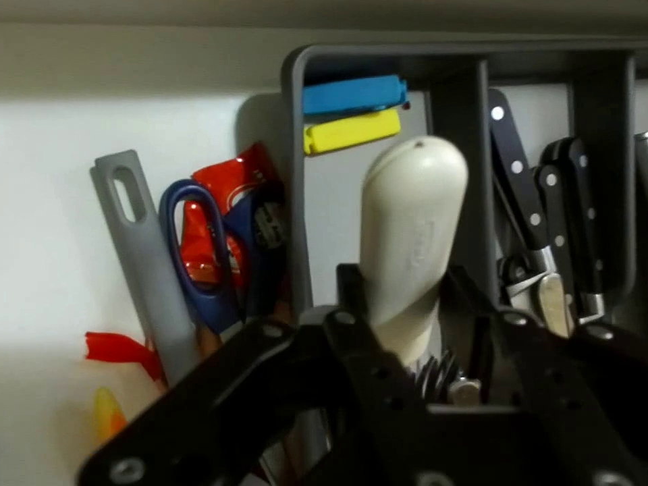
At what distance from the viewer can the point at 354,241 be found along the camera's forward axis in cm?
28.3

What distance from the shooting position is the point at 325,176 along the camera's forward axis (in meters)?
0.272

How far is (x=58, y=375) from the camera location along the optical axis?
0.245 m

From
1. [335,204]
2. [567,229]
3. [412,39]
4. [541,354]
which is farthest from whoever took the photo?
[567,229]

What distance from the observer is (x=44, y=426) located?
244 mm

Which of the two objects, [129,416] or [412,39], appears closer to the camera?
[129,416]

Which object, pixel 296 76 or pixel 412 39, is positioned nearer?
pixel 296 76

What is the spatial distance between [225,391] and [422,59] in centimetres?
20.2

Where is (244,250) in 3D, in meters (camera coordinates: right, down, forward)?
(-0.042, 0.004, 0.262)

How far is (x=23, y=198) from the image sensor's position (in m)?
0.235

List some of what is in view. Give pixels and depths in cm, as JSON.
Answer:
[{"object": "peeler", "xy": [412, 216], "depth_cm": 14.2}]

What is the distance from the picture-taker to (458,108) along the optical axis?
0.276 m

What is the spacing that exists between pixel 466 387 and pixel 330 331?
0.205 metres

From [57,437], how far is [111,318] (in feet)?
0.214

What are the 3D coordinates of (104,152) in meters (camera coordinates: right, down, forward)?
(-0.109, -0.045, 0.244)

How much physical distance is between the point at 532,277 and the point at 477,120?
10.5 cm

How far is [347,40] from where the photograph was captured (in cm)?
28.4

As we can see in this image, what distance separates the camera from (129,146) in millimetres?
247
